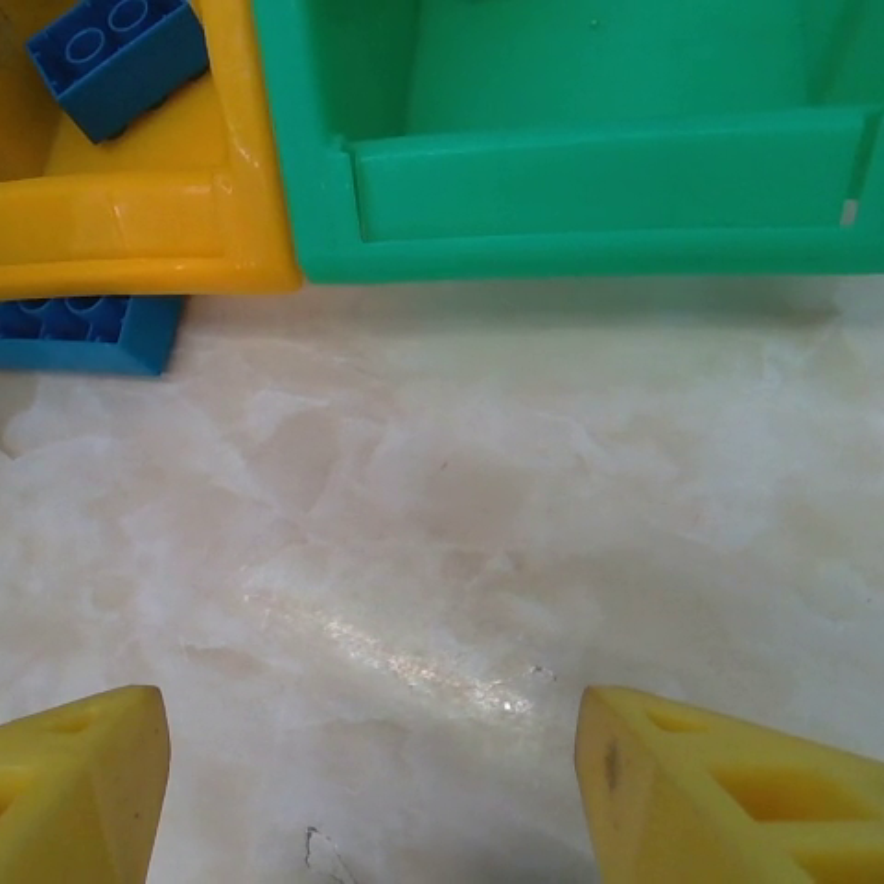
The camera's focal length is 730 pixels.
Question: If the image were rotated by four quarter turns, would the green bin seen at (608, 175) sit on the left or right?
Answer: right

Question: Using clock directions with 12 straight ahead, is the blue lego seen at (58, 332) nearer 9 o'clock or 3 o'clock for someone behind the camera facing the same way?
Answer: 9 o'clock

